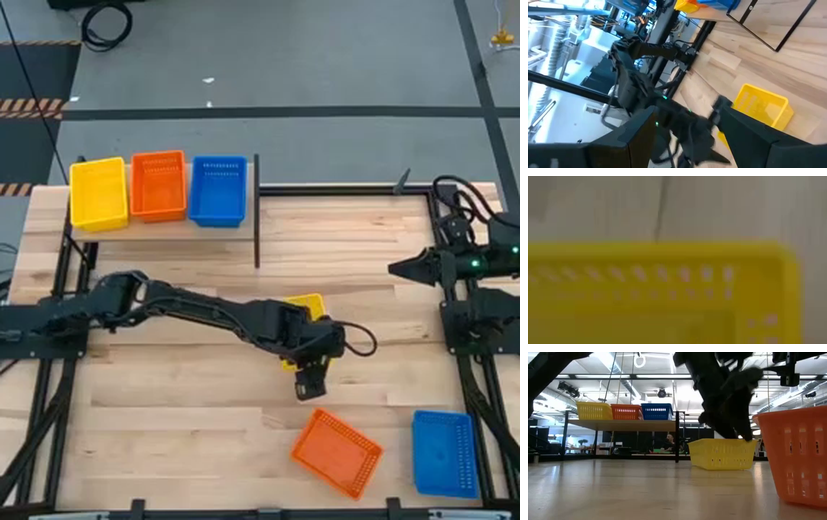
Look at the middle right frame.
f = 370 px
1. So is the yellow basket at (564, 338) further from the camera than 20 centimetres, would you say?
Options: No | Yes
No
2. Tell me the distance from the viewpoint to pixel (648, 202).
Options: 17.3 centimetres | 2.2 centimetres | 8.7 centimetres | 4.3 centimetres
17.3 centimetres
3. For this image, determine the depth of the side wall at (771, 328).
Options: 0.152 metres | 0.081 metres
0.152 metres
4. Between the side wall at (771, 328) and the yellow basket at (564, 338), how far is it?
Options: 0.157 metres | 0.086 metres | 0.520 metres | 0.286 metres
0.086 metres
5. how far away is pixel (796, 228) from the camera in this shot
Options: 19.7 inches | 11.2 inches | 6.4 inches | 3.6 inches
6.4 inches
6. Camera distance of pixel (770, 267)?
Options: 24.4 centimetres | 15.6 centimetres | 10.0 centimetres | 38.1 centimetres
15.6 centimetres
